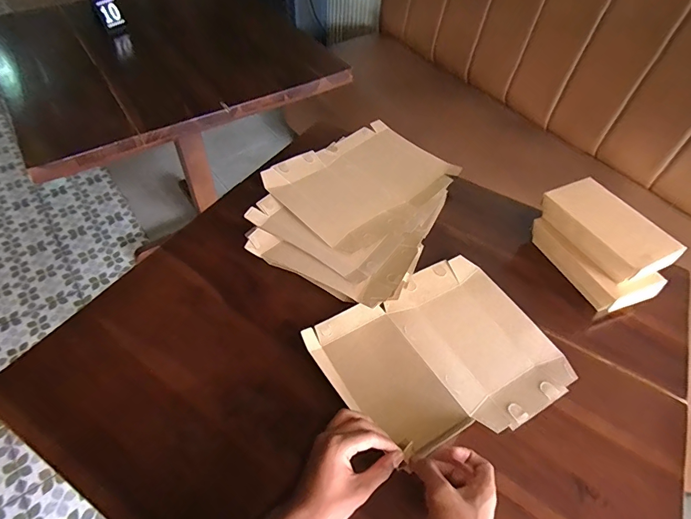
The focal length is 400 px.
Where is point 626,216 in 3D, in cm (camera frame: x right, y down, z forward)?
(44.5, -6.8, 64.1)

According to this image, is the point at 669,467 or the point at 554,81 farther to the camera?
the point at 554,81

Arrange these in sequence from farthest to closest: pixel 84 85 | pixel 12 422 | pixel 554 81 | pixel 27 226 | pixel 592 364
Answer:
pixel 27 226 > pixel 554 81 > pixel 84 85 > pixel 592 364 > pixel 12 422

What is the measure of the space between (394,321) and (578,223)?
33.2 centimetres

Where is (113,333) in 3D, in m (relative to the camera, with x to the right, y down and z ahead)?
(-0.313, 0.100, 0.545)

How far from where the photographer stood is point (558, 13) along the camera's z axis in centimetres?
131.4

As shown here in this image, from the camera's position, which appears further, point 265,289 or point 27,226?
point 27,226

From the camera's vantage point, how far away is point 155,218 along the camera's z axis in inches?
67.02

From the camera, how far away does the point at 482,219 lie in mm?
780

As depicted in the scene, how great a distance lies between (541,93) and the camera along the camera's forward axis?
1.42 meters

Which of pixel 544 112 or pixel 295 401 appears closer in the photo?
pixel 295 401

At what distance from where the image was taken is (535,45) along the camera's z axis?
1.40m

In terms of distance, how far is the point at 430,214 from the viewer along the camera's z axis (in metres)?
0.73

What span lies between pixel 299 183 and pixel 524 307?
1.508 ft

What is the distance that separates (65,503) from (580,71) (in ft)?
6.45

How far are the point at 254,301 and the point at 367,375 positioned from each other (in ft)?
0.65

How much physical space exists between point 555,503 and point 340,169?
2.027 feet

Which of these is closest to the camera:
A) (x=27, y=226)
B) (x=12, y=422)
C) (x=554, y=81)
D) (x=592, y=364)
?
(x=12, y=422)

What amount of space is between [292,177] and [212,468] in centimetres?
49.8

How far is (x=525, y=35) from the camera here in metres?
1.41

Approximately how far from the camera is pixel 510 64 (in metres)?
1.48

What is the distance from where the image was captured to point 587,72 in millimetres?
1299

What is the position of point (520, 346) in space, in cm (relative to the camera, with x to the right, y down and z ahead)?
(25.5, 12.7, 58.9)
